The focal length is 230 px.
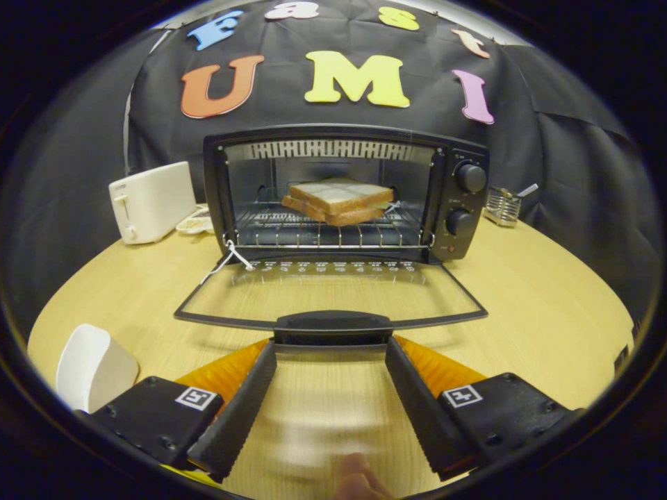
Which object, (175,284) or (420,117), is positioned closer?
(175,284)

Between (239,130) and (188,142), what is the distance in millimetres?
600

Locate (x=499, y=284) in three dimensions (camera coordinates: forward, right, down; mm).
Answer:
(261, 238, 54)

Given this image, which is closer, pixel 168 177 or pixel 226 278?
pixel 226 278

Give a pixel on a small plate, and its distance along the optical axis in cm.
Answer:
(194,224), 41.2 cm

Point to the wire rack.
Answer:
[325,232]

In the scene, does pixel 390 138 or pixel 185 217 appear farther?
pixel 185 217

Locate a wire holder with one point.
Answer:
[502,207]

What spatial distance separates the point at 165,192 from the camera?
0.365m

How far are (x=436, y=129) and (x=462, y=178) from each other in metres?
0.584

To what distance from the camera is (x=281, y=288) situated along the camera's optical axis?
255 mm

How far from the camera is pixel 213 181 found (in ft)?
0.745

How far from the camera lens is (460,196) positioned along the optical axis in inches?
9.30

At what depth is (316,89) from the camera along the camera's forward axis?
54.8 cm

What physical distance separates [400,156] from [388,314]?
200 millimetres

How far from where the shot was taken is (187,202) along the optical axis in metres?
0.466

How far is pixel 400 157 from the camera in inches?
9.34

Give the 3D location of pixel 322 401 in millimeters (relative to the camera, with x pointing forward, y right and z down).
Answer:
(119, -7, 114)

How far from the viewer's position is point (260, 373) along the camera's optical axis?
4.11 inches

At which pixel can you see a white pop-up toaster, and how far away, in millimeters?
(151, 201), 330 millimeters

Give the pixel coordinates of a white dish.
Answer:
(92,368)

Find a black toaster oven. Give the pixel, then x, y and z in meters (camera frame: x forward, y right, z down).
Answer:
(460, 201), at (0.240, 0.154, -0.069)

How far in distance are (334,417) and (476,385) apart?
3.62 inches
